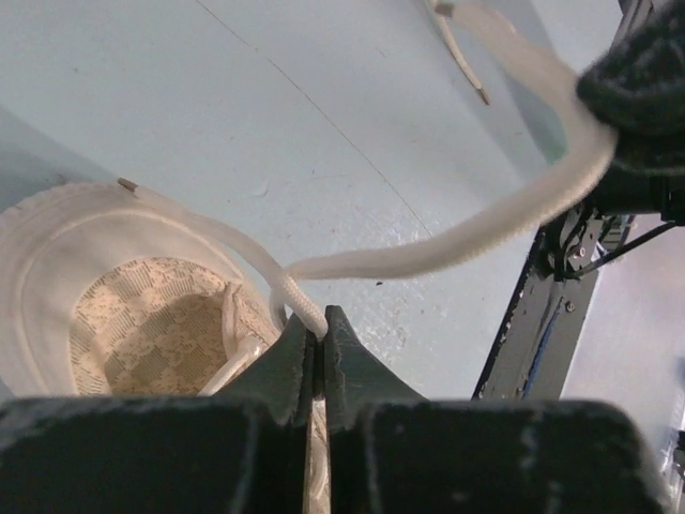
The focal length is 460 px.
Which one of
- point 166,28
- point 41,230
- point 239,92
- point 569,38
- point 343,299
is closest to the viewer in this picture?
point 41,230

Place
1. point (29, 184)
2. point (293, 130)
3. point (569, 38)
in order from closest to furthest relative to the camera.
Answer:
1. point (29, 184)
2. point (293, 130)
3. point (569, 38)

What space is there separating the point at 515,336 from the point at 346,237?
212mm

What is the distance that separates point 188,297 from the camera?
181mm

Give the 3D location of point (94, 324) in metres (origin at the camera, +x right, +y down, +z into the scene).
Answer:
(-0.085, 0.023, 0.154)

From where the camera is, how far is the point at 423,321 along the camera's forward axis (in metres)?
0.336

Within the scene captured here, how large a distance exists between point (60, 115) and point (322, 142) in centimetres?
13.8

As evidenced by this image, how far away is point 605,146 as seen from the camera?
6.1 cm

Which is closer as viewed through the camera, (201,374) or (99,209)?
(99,209)

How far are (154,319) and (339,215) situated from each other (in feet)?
0.452

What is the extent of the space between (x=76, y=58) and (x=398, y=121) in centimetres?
19.7

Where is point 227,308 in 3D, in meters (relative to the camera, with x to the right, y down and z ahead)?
(-0.046, 0.021, 0.183)

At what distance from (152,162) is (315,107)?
0.104 meters

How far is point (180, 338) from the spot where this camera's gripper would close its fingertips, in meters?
0.074

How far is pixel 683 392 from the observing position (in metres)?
0.725

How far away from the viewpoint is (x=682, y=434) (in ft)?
2.320

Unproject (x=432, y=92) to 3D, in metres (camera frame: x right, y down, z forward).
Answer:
(0.066, -0.121, 0.340)

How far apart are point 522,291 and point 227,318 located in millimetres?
317

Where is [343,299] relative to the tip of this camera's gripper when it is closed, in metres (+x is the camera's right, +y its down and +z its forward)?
(0.007, 0.008, 0.137)

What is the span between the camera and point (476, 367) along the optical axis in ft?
1.244

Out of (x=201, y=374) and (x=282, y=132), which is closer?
(x=201, y=374)

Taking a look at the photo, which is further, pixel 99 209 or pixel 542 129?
pixel 542 129

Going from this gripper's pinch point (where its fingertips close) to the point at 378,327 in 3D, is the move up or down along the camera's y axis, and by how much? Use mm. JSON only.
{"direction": "down", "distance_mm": 29}

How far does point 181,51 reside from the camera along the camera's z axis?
22.0 centimetres

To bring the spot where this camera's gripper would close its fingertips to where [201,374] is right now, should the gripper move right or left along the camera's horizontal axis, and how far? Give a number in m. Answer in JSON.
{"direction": "left", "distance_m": 0.052}

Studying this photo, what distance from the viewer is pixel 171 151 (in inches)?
8.58

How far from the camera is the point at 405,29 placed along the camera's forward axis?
32.0 cm
